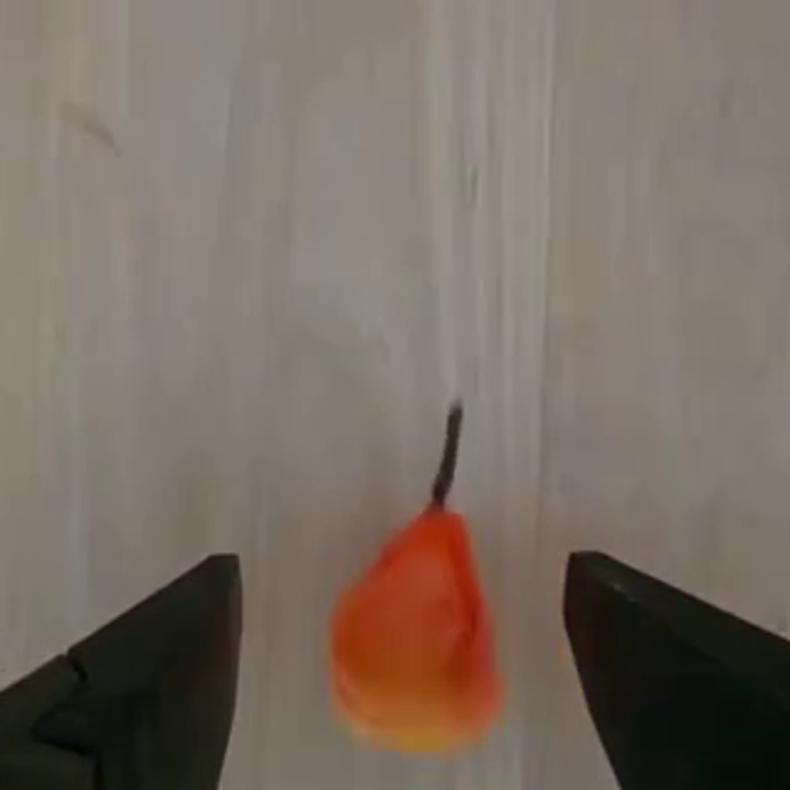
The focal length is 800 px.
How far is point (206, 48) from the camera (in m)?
0.14
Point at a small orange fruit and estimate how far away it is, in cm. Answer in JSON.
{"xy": [413, 635], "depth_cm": 11.8}
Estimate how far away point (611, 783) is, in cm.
13.5
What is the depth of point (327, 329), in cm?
14.1
